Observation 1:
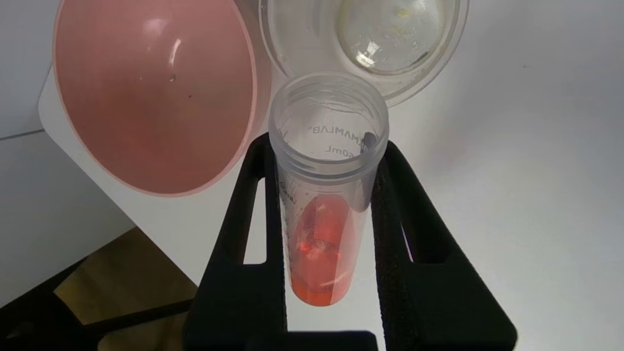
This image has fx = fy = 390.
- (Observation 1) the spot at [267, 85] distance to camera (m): 0.23
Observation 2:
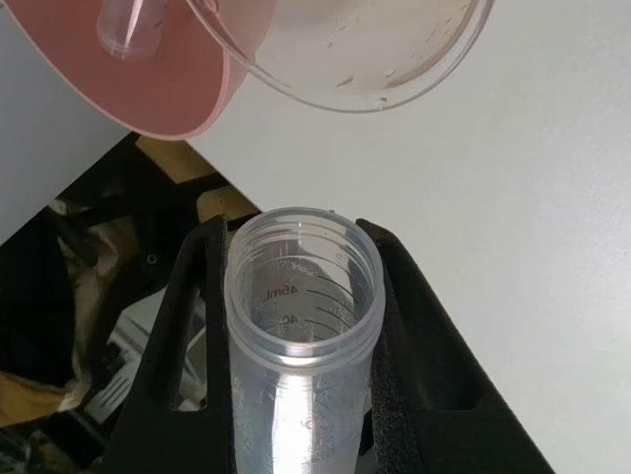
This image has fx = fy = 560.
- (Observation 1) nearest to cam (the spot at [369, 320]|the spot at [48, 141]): spot at [369, 320]
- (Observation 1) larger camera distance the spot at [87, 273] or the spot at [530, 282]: spot at [87, 273]
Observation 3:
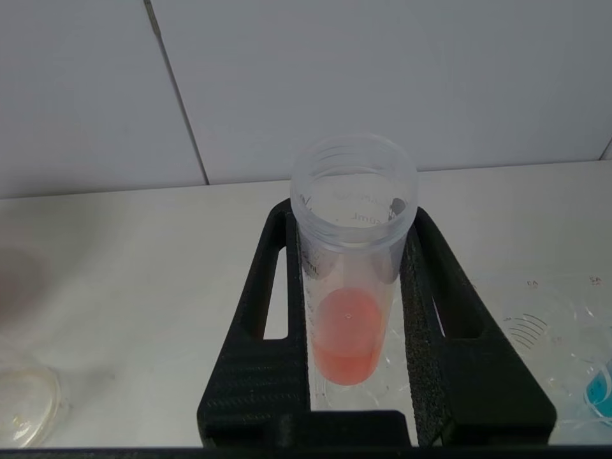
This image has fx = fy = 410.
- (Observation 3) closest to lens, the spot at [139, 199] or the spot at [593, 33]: spot at [593, 33]
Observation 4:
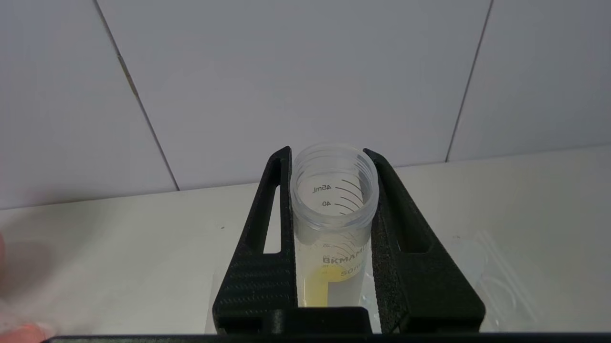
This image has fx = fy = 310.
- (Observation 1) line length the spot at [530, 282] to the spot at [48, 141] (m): 0.48
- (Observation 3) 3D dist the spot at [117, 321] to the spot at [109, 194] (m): 0.16
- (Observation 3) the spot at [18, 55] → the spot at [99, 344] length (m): 0.23
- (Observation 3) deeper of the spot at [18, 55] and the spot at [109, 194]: spot at [109, 194]
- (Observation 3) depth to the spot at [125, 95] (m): 0.35
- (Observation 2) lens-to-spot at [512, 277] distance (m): 0.31
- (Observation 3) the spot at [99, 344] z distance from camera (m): 0.31
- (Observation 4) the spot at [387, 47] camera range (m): 0.35
